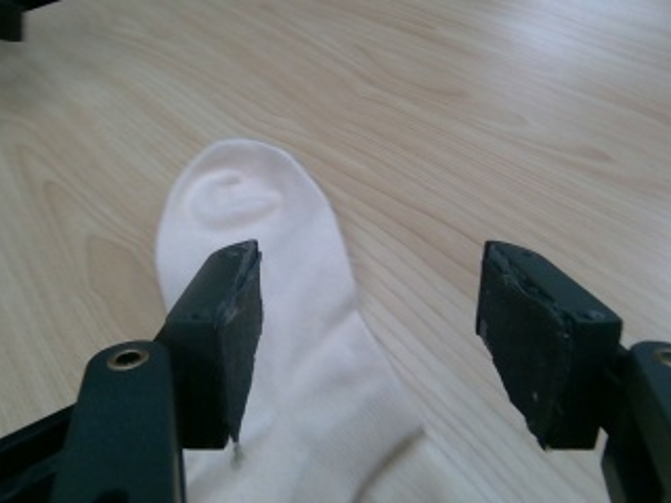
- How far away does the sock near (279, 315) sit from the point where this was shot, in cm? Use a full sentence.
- Relative to the camera, the sock near (279, 315) sits at a depth of 17.3 cm.
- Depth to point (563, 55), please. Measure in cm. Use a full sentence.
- From where the picture was taken, point (563, 55) is about 30.7 cm away.
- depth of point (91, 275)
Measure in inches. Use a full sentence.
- Measured from the camera, point (91, 275) is 8.2 in away.
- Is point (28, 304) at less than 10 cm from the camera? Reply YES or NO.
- NO
